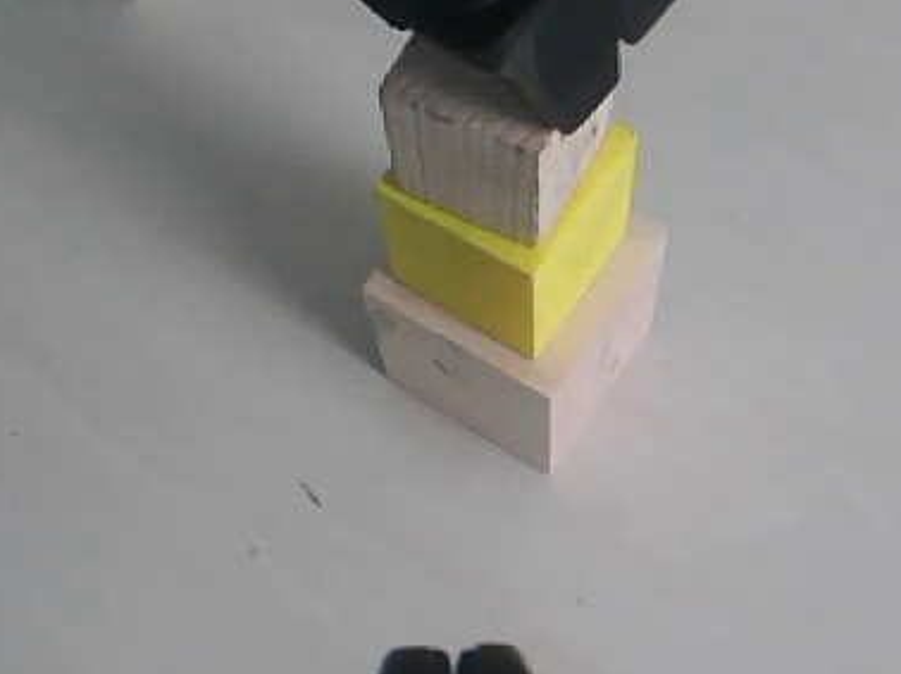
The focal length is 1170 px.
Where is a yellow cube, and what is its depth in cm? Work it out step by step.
Location: (508, 289)
Edges: (399, 278), (625, 231)
Size in pixels = sqrt((625 - 399)^2 + (278 - 231)^2) = 231 px
Real size: about 8.0 cm
Distance from the camera = focal length * real size / size in pixels = 1170 * 8.0 / 231 = 40.5 cm
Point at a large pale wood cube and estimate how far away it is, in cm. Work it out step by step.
Location: (473, 155)
Edges: (382, 111), (579, 176)
Size in pixels = sqrt((579 - 382)^2 + (176 - 111)^2) = 207 px
Real size: about 6.0 cm
Distance from the camera = focal length * real size / size in pixels = 1170 * 6.0 / 207 = 33.9 cm
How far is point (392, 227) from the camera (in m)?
0.387
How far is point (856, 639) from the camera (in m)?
0.435
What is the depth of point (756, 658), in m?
0.436
